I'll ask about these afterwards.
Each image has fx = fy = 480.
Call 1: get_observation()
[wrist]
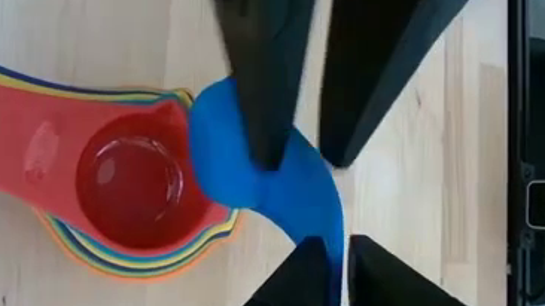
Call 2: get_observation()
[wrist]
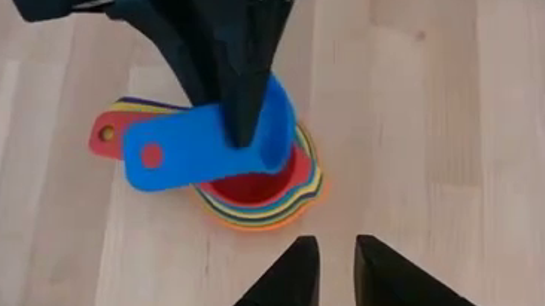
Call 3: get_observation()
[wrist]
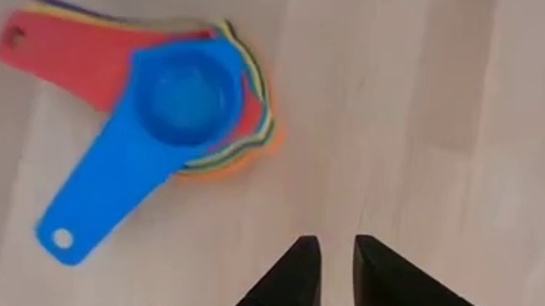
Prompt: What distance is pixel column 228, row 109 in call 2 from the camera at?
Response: about 221 millimeters

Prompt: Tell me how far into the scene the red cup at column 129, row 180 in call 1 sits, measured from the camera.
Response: about 210 millimeters

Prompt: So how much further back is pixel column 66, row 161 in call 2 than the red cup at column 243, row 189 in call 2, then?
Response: about 58 millimeters

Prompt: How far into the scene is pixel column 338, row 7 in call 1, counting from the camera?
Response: about 133 millimeters

